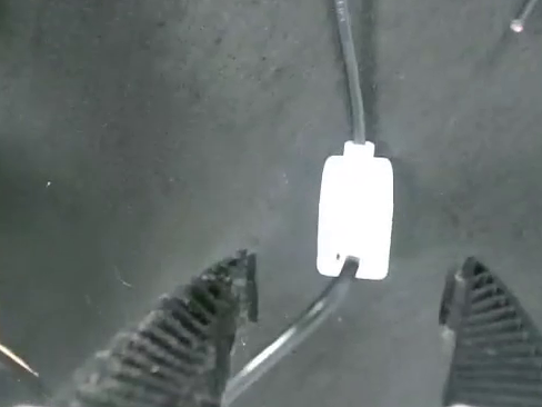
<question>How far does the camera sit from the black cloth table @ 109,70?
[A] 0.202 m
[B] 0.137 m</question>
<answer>A</answer>
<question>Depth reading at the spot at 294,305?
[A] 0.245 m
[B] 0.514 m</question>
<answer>A</answer>
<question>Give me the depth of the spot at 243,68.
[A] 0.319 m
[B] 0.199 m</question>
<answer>B</answer>
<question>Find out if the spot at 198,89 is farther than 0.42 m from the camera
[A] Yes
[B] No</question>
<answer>B</answer>
